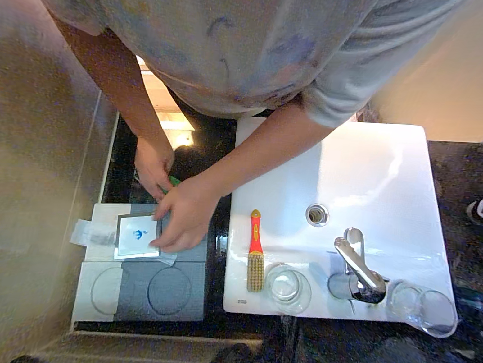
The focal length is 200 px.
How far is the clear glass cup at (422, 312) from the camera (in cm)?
36.7
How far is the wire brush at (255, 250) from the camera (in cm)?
43.0
